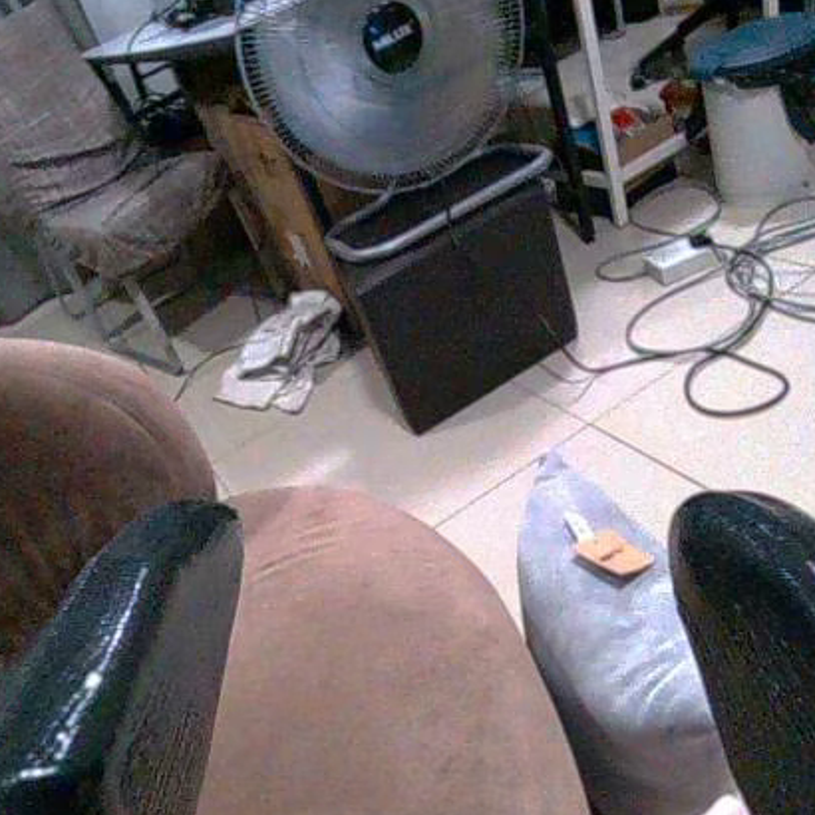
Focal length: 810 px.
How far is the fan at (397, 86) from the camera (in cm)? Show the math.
Physical size ~ 43.2 cm
Opposite edges: (247, 86), (513, 86)
Size in the image = 513 - 247 = 266 px
Depth = focal length * physical size / size in the image = 810 * 43.2 / 266 = 131.5 cm
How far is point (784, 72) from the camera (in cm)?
147.7
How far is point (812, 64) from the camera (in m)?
1.472
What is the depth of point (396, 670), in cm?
57.8
